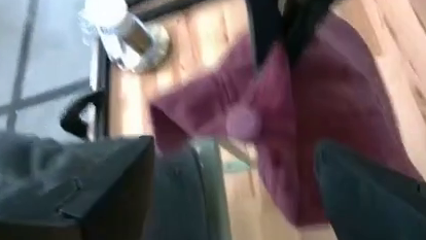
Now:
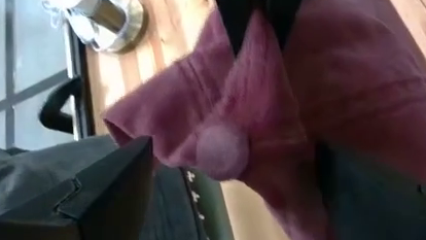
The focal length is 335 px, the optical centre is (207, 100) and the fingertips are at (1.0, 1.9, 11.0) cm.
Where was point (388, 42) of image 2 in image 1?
[363, 85]
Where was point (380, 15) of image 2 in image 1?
[361, 66]
